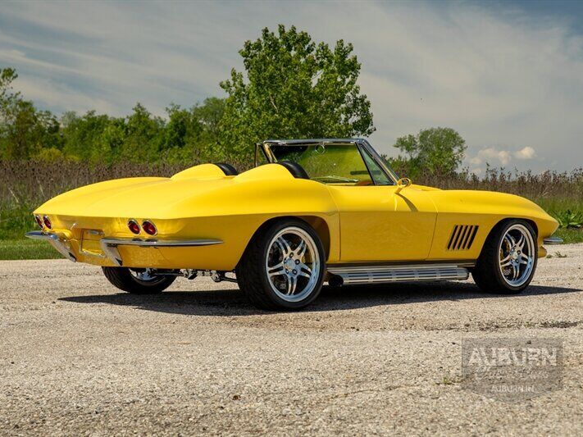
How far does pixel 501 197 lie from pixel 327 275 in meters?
2.21

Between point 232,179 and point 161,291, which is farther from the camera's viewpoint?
point 161,291

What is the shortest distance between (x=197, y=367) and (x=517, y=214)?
4573 millimetres

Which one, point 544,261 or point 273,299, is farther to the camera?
point 544,261

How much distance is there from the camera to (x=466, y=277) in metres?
7.73

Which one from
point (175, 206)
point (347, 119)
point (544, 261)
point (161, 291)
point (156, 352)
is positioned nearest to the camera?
point (156, 352)

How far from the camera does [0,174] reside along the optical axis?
59.0 feet

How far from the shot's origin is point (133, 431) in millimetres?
3285

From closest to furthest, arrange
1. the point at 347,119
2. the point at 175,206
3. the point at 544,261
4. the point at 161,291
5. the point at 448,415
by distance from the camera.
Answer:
1. the point at 448,415
2. the point at 175,206
3. the point at 161,291
4. the point at 544,261
5. the point at 347,119

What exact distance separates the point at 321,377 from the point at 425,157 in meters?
71.2

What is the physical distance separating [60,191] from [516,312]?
1409cm

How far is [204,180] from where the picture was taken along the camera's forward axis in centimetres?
681

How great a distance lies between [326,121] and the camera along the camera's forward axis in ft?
141

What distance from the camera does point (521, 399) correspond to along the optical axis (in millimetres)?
3771

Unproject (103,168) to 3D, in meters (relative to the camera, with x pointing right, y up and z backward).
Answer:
(-4.49, 1.20, -19.84)

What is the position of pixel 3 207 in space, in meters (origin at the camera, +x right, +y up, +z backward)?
(-6.12, 0.23, -17.62)

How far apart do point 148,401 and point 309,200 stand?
307cm

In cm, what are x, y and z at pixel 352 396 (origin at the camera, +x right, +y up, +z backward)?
(27, -80, -375)

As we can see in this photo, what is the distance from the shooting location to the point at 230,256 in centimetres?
612

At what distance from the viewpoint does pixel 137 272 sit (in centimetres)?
736

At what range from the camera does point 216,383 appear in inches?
157

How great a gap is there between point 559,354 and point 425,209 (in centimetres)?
278

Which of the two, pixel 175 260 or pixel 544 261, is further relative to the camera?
pixel 544 261
